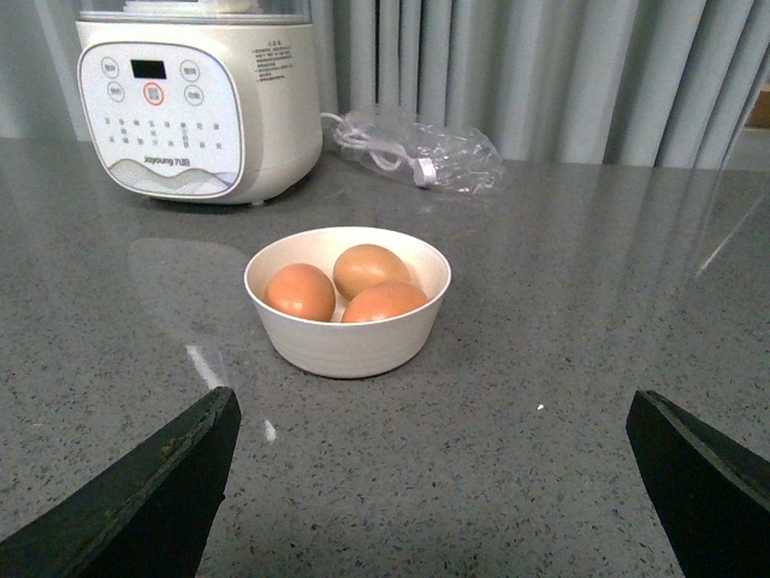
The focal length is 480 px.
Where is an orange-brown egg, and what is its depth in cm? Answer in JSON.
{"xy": [389, 300], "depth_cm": 25.8}
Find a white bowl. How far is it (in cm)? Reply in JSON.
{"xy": [332, 349], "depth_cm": 24.7}
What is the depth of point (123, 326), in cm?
31.1
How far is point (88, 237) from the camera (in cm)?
43.2
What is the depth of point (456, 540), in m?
0.188
